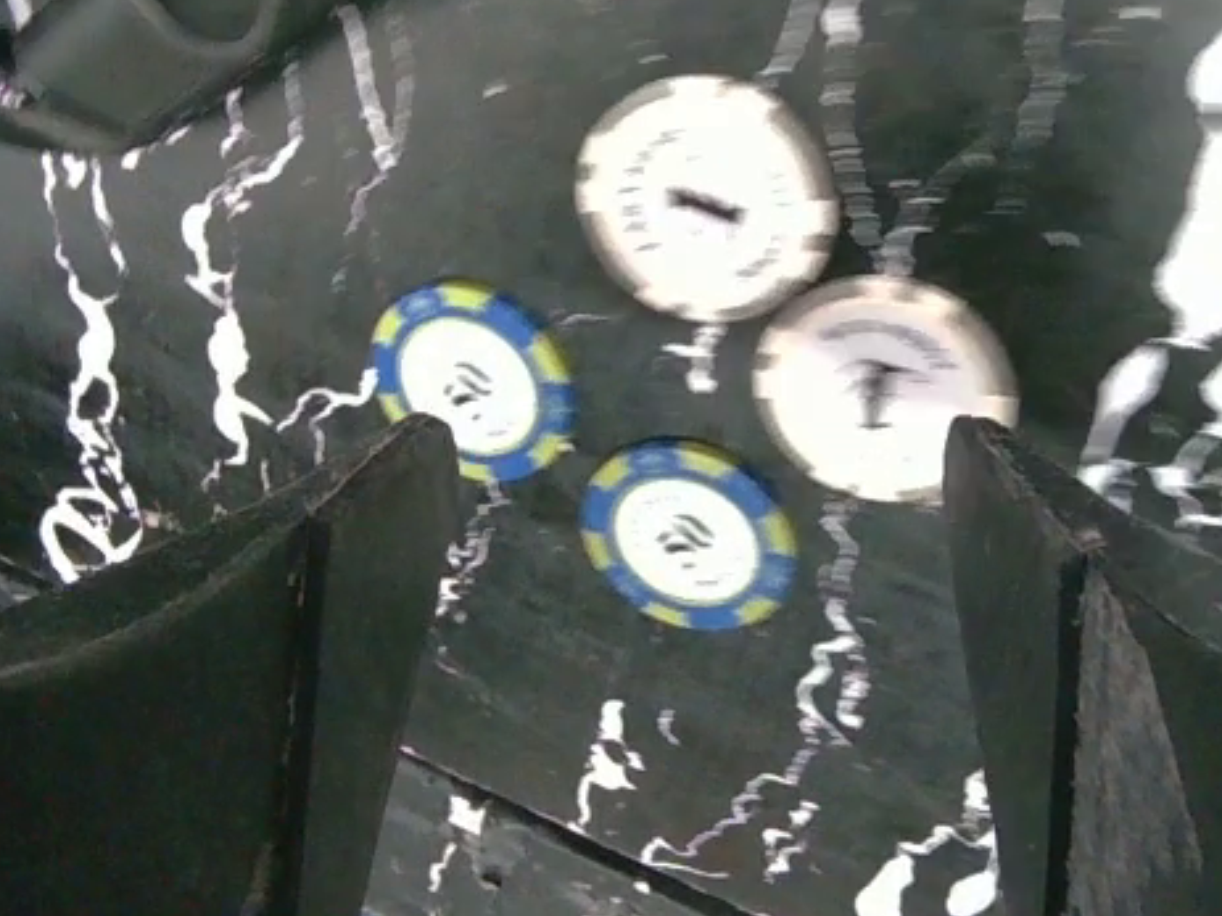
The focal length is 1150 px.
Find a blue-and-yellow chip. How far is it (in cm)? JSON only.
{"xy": [473, 373], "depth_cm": 20.7}
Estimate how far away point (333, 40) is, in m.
0.19
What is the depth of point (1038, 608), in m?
0.10
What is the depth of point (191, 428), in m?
0.24
